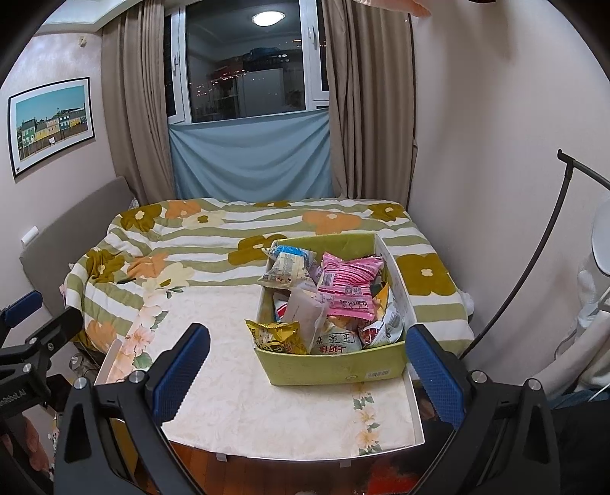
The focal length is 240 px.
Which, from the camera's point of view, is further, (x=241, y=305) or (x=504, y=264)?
(x=504, y=264)

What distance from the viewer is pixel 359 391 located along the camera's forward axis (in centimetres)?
35.2

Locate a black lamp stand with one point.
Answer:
(534, 259)

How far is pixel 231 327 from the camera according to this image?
1.595 ft

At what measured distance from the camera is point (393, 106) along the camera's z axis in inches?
46.58

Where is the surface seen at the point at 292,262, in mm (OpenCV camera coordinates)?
(-23, 6, 414)

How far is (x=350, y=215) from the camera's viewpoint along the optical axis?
3.807ft

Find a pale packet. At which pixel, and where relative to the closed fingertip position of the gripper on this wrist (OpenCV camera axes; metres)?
(286,269), offset (-0.035, -0.019, 0.279)

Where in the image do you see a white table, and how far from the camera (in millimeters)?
(236, 400), 345 millimeters

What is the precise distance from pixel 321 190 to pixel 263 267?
3.230 ft

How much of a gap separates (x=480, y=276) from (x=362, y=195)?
3.368ft

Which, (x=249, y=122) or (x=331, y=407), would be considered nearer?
(x=331, y=407)

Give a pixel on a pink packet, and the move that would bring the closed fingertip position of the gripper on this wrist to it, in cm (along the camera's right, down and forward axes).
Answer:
(349,284), offset (6.6, 0.3, 22.8)

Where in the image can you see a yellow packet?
(276, 337)

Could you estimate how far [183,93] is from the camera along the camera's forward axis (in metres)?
1.209

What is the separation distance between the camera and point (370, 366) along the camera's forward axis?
12.28 inches

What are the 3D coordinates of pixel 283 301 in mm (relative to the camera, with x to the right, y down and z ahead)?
(-43, 80, 437)

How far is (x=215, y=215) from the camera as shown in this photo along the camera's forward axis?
1281 mm

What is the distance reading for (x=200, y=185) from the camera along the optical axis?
162.2 cm

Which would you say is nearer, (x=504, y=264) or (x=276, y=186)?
(x=504, y=264)

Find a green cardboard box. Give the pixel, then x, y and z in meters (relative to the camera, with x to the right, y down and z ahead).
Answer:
(336, 368), at (0.043, 0.157, 0.311)

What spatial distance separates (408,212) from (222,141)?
4.607ft

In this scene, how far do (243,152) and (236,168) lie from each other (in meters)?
0.135
